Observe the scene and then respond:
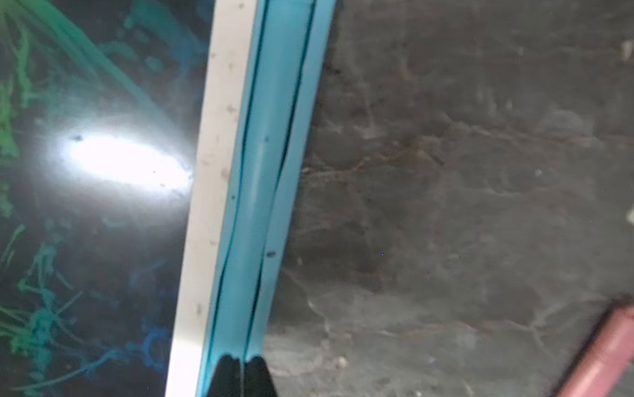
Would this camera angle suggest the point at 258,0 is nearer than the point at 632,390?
Yes

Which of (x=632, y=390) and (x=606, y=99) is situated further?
(x=632, y=390)

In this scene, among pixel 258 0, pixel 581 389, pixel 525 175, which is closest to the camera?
pixel 258 0

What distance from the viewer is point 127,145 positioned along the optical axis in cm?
9.3

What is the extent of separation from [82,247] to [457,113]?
0.324 feet

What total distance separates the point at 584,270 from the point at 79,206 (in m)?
0.13

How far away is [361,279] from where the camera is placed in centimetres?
11.4

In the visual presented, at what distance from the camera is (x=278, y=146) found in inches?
3.73

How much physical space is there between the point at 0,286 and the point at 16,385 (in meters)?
0.03

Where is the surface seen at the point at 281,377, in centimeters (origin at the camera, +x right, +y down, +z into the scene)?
(-1.2, 4.7, 12.7)

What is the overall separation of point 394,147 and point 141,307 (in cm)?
7.8

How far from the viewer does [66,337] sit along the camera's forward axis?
0.12 metres

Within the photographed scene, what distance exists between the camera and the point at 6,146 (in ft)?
0.30

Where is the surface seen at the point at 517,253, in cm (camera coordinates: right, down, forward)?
(4.8, 1.1, 11.3)

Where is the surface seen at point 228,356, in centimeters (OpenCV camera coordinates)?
(-2.1, 3.2, 9.4)

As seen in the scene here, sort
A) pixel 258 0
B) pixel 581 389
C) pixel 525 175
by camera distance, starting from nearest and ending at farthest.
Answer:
1. pixel 258 0
2. pixel 525 175
3. pixel 581 389

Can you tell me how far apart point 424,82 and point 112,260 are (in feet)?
0.29

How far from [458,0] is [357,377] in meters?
0.10

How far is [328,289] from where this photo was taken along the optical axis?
4.54 inches

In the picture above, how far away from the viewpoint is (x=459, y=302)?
0.12 metres

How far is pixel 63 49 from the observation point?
0.270 feet

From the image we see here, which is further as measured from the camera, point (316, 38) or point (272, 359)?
point (272, 359)

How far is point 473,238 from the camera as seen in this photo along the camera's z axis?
11.1cm
